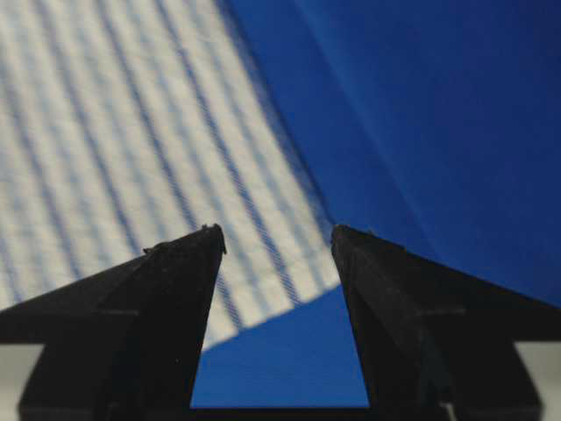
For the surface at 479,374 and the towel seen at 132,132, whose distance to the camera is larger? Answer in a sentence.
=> The towel seen at 132,132 is further away.
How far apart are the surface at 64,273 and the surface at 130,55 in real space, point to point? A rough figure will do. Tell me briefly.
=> About 4 in.
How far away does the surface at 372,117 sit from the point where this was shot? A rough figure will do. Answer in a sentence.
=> That's 11 in.
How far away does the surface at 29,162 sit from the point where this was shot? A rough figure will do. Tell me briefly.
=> About 10 in.
